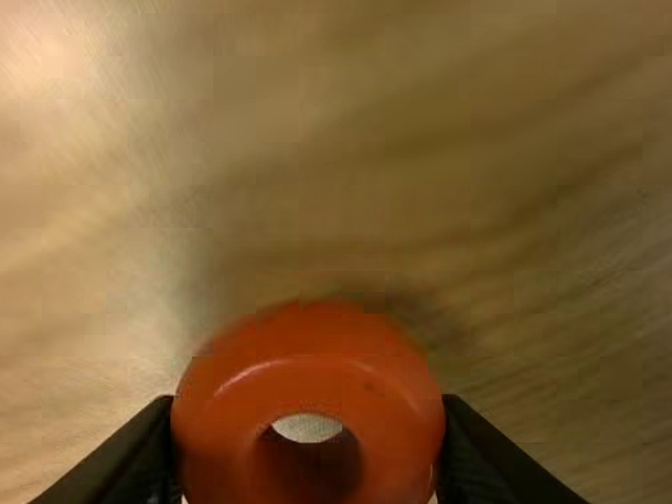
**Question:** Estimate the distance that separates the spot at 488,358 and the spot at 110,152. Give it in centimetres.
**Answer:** about 8.9 cm

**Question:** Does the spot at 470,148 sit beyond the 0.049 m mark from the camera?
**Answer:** yes

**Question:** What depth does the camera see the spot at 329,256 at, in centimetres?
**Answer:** about 10.8 cm

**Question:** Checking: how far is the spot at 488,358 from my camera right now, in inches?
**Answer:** about 4.5 in

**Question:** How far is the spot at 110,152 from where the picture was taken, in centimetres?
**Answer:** about 10.0 cm

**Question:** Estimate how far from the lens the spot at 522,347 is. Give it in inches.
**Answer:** about 4.5 in

